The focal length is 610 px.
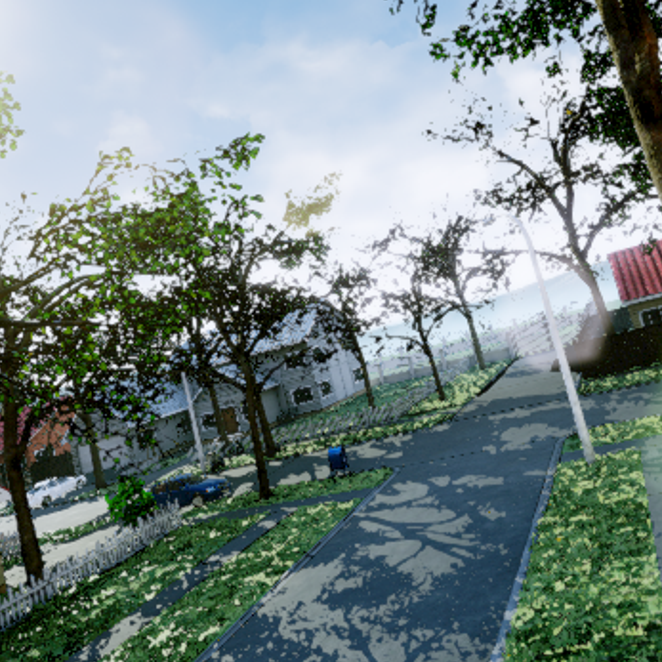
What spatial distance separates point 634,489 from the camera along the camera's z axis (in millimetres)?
15944

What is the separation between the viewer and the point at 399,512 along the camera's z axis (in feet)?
67.8

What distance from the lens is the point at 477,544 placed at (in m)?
16.0

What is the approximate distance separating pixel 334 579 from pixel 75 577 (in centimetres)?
1011

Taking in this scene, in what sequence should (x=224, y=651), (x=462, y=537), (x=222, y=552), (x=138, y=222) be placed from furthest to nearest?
1. (x=222, y=552)
2. (x=462, y=537)
3. (x=224, y=651)
4. (x=138, y=222)

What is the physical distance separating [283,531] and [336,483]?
17.5ft

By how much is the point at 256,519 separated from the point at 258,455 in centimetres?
351

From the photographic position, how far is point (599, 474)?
18.0m

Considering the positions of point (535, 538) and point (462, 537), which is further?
point (462, 537)

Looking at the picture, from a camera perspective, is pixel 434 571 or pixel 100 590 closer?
pixel 434 571

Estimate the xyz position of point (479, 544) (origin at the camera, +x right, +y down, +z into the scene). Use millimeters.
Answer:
(3874, 5311, 15946)

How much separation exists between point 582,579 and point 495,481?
27.2ft

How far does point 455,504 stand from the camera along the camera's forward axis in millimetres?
19642

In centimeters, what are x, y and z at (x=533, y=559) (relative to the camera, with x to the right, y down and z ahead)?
(464, 508, 1408)

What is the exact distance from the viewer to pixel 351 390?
5822cm

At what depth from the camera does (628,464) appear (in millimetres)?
18050

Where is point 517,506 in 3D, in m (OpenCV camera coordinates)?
(5.45, 4.94, 17.74)

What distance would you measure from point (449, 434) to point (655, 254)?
808 inches

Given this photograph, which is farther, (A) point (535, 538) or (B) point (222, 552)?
(B) point (222, 552)

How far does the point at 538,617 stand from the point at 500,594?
145 cm

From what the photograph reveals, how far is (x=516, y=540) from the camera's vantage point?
1548cm

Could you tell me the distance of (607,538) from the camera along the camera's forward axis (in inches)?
539

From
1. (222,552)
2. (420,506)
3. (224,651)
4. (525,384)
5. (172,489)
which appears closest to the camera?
(224,651)
